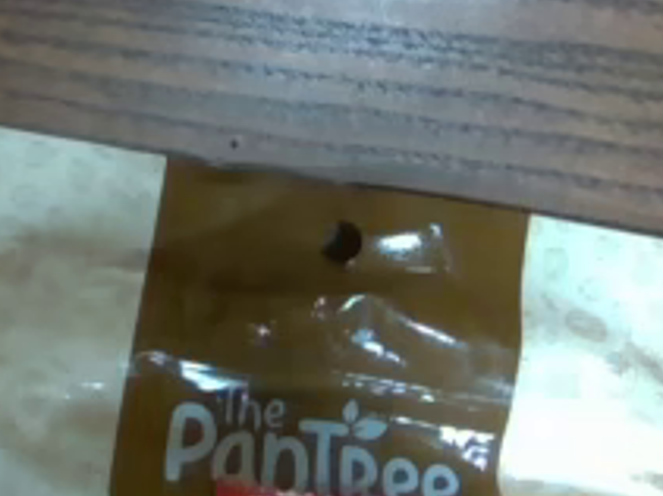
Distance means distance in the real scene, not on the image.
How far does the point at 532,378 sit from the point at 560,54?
0.197 feet

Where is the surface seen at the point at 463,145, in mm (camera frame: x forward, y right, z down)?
(196, 24, -20)

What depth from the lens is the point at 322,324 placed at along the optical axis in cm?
18.5

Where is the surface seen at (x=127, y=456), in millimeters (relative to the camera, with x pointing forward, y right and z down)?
(177, -36, 36)

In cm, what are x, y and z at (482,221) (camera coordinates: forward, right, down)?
(19.5, 2.8, -0.5)

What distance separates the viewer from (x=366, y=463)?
18.4 centimetres

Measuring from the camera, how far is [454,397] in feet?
0.620

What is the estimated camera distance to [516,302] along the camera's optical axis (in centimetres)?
19.4

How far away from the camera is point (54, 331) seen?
0.582 ft

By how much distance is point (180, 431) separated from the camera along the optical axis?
179 millimetres

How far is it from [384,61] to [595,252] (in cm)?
5.5

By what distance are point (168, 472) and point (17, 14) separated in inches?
3.34

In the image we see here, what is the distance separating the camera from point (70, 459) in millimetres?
177

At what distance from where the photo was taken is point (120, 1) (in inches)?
7.00

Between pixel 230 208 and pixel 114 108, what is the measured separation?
2.8 centimetres

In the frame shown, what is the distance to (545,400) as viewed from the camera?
193 millimetres

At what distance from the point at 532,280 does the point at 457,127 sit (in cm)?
3.2

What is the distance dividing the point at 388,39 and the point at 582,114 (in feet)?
0.133
